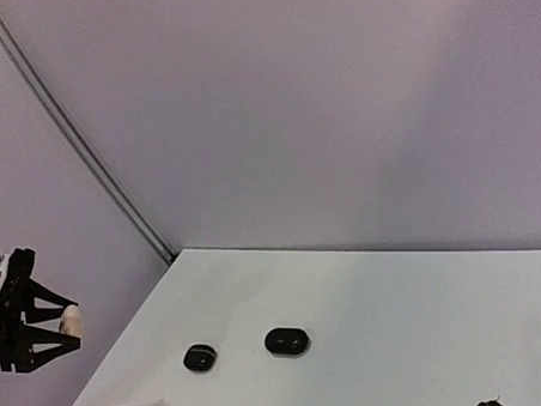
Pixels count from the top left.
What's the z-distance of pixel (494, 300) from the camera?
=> 439 mm
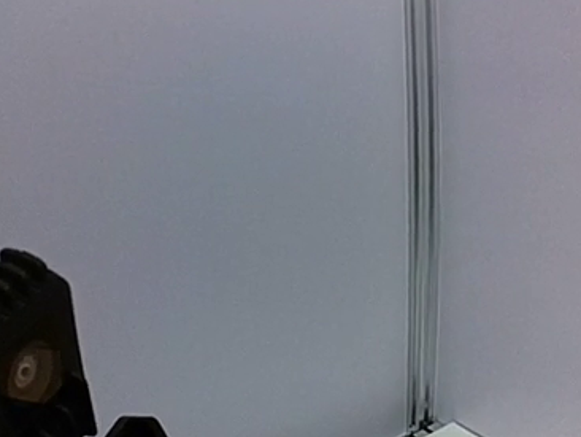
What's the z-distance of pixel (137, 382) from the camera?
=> 573 mm
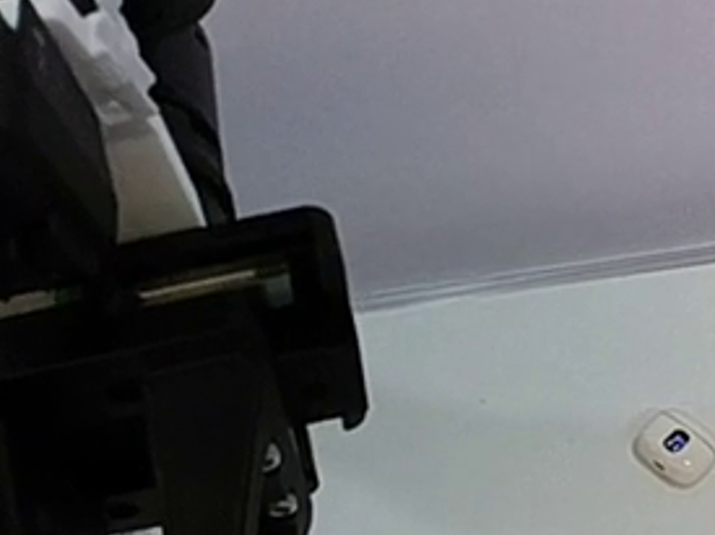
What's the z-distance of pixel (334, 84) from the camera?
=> 625 mm
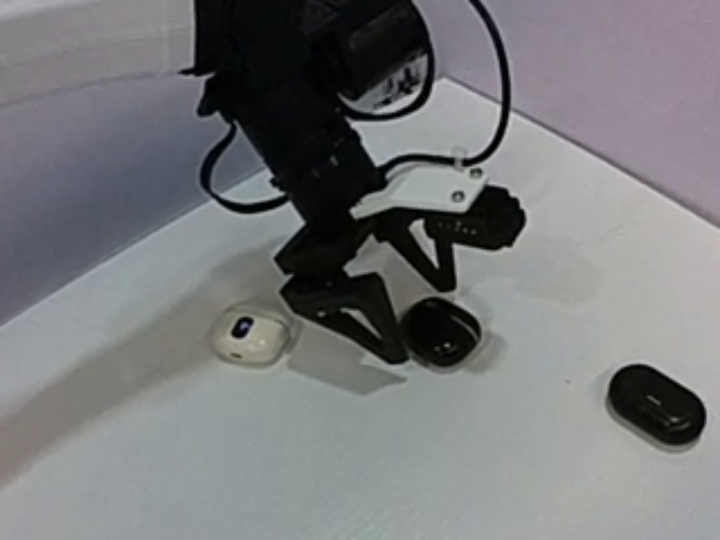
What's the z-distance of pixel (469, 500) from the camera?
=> 435 mm
